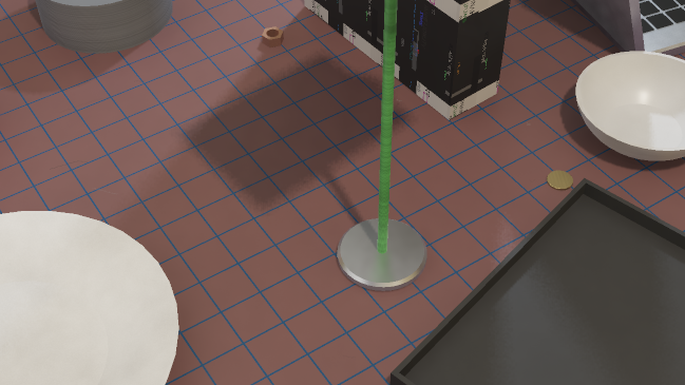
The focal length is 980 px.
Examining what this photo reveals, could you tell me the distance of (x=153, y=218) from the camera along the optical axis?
2.282 ft

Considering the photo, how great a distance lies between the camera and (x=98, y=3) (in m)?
0.79

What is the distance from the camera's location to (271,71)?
0.81 meters

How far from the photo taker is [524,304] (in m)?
0.64

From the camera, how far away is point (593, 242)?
674 mm

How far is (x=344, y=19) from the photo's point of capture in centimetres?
82.1

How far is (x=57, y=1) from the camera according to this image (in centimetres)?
79.3

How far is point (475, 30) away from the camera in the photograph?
2.340ft

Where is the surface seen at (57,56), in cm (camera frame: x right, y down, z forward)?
(-23.8, -11.4, 82.1)

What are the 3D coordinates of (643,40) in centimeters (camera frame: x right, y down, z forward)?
(23.8, -12.0, 78.3)

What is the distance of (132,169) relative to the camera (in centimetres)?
72.9
